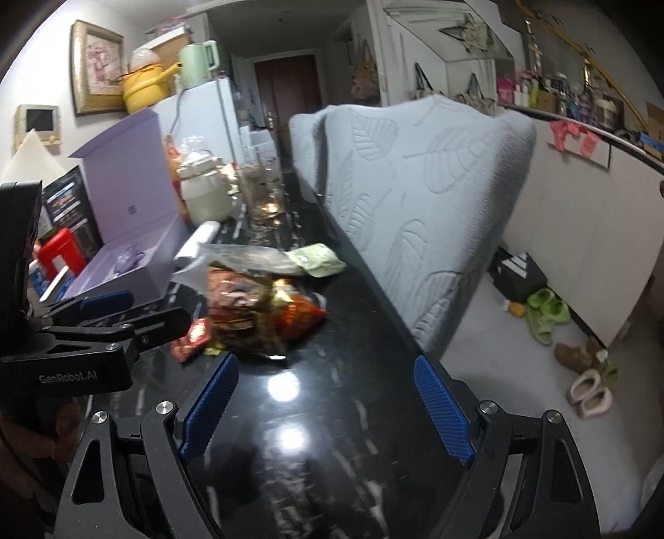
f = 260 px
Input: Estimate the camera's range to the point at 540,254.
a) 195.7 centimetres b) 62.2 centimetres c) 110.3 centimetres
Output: c) 110.3 centimetres
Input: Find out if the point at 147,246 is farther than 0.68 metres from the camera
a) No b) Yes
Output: a) No
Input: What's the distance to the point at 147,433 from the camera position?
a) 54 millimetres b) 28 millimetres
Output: a) 54 millimetres
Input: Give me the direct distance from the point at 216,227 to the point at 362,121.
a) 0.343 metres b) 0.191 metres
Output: a) 0.343 metres
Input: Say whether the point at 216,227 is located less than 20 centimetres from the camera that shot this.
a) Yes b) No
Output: b) No
